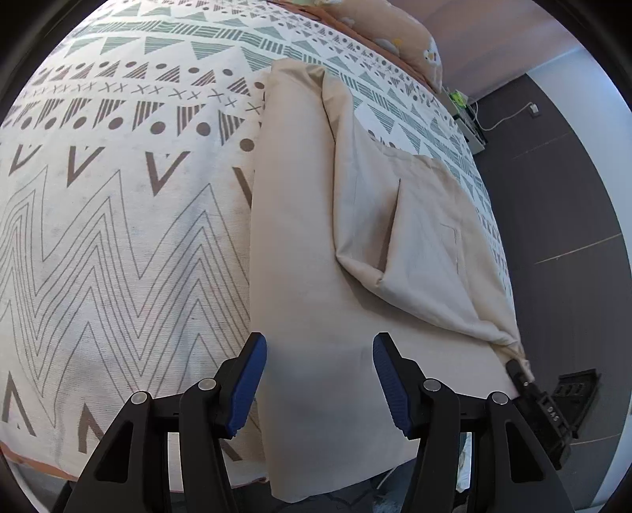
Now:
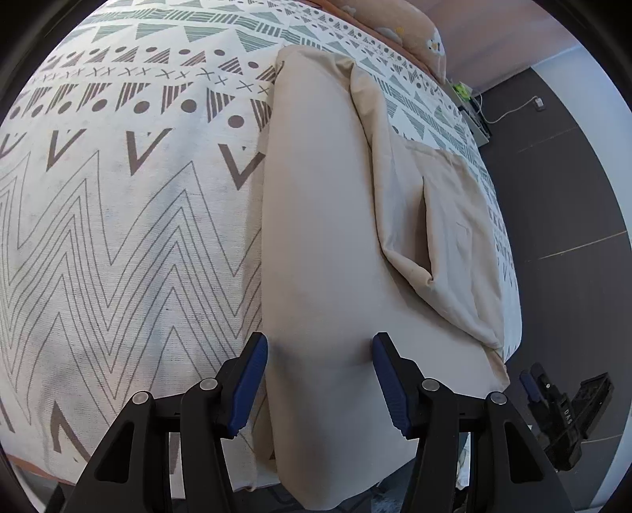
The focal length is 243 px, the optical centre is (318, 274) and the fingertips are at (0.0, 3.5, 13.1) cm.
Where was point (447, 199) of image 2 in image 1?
[427, 202]
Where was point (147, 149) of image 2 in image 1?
[167, 170]
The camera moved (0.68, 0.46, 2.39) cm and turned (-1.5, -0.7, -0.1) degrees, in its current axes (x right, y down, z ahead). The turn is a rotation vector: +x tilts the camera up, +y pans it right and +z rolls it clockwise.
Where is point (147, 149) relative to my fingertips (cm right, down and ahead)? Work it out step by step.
In image 1: (167, 170)
Lens distortion: too large to triangulate
Estimated depth ≈ 12.0 cm
Right of the camera ≈ -11.7 cm
Down from the camera ≈ -8.6 cm
Offset = (right, down, depth) - fingertips = (-11.7, -8.6, 12.0) - (0.0, 3.5, 13.1) = (-11.7, -12.1, -1.1) cm
Between the fingers? no
